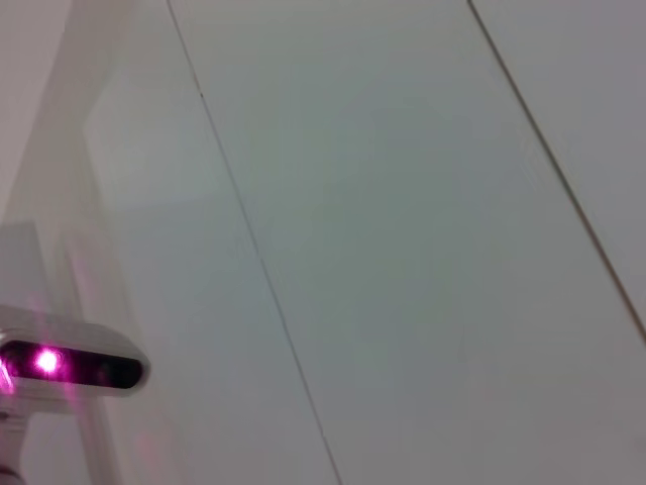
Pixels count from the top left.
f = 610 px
Seen from the camera, point (208,338) lies at a depth of 86.4cm.
The straight-line distance between point (148,133) and point (399,424) is 59.7cm.
Of point (621,81) and point (244,275), the one nearer the lens is point (621,81).
The photo places point (122,282) at a depth of 107.4cm.
Of point (399,424) and point (148,133), the more remote from the camera is point (148,133).
Point (452,401) has a depth from the camera of 54.9cm.
Going straight from point (244,275) to point (208,338) covers 13.9cm.
